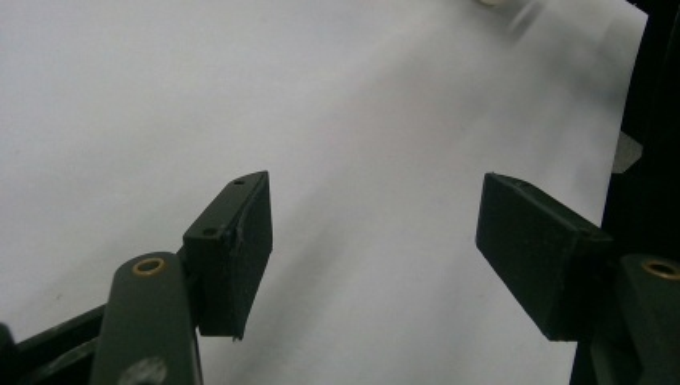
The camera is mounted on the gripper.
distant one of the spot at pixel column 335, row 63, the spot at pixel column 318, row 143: spot at pixel column 335, row 63
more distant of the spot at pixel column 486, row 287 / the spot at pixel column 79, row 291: spot at pixel column 486, row 287
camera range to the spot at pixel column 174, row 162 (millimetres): 161
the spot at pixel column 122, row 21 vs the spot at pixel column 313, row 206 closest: spot at pixel column 313, row 206
